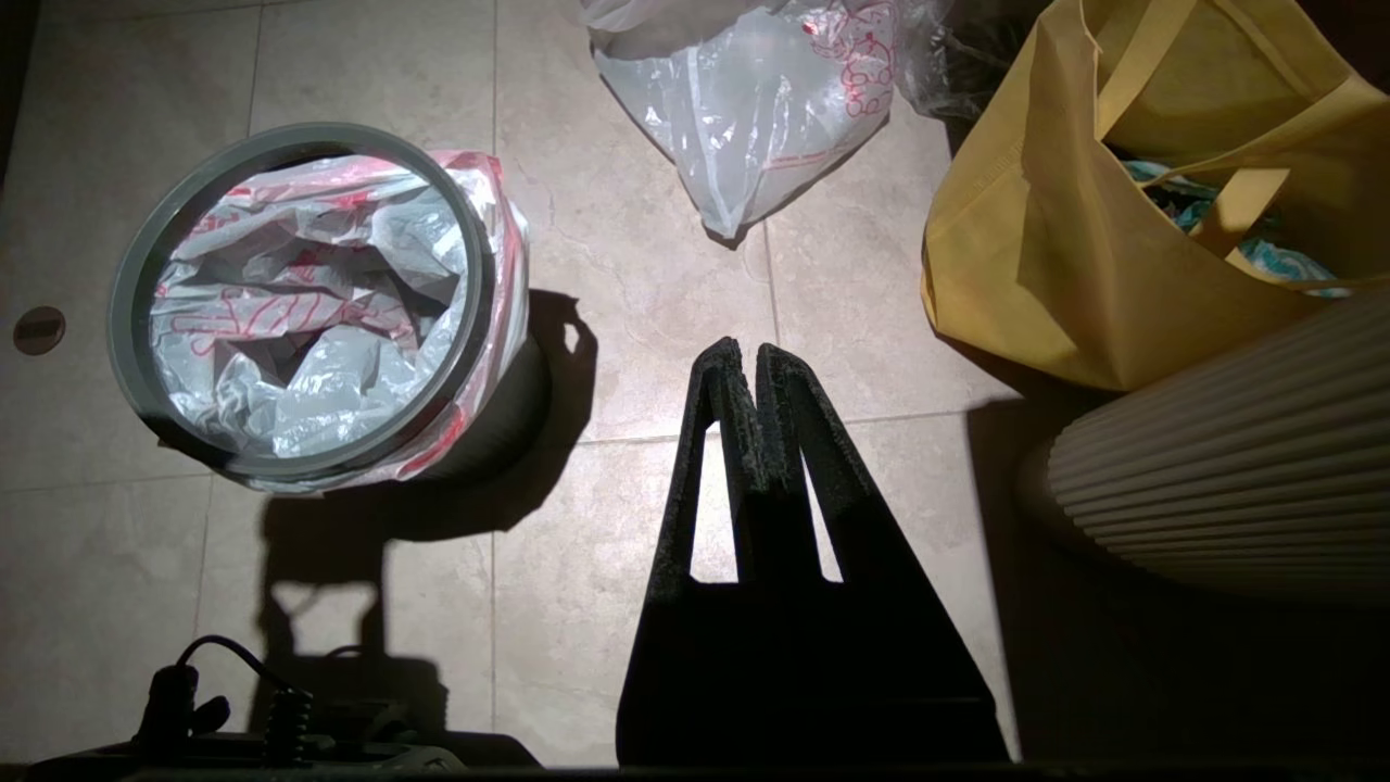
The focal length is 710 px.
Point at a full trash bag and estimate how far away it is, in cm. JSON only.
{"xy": [749, 99], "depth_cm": 68.0}
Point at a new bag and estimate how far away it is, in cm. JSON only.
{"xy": [316, 316], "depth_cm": 51.8}
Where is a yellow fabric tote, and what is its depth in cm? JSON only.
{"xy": [1043, 239], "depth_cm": 55.6}
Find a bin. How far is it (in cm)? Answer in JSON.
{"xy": [147, 232], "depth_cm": 49.0}
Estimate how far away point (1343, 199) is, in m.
0.47
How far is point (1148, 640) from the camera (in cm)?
62.1
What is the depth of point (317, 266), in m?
0.52
